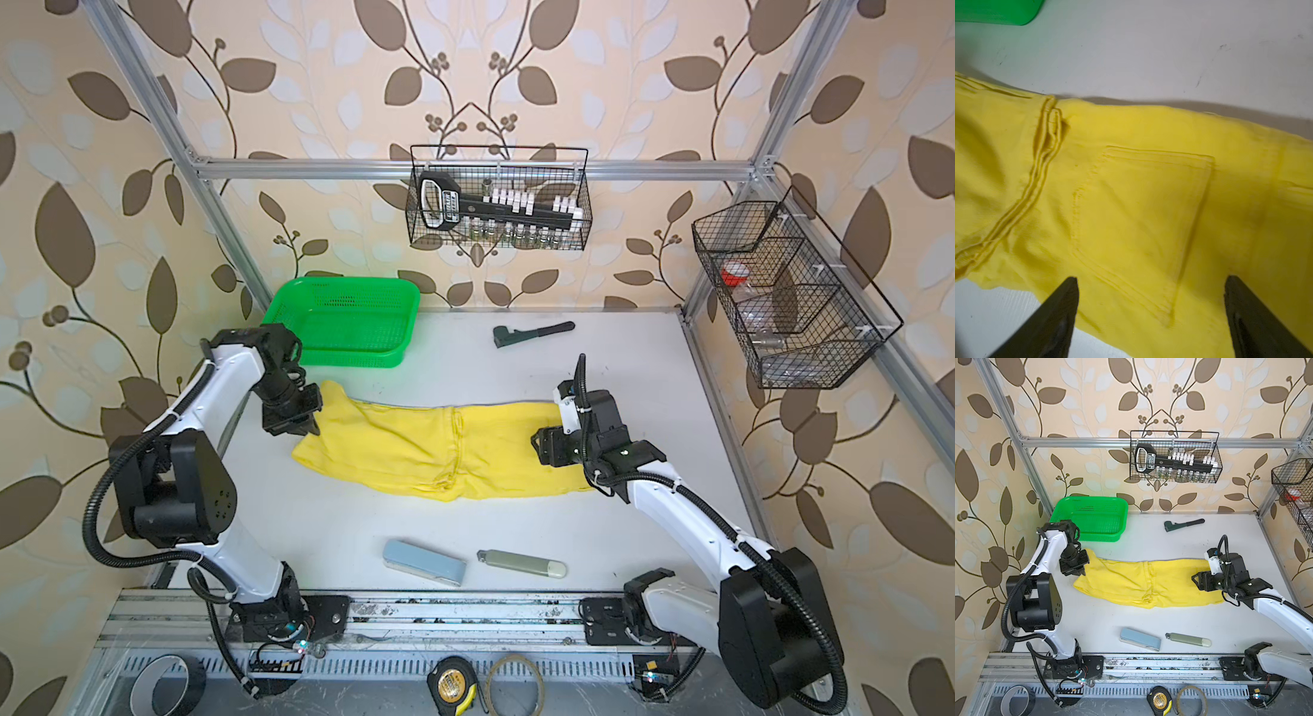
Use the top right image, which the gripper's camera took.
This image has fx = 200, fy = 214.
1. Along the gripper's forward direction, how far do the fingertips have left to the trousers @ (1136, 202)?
Still 9.0 centimetres.
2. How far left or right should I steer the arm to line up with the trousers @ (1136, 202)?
It's 1.0 centimetres to the left.
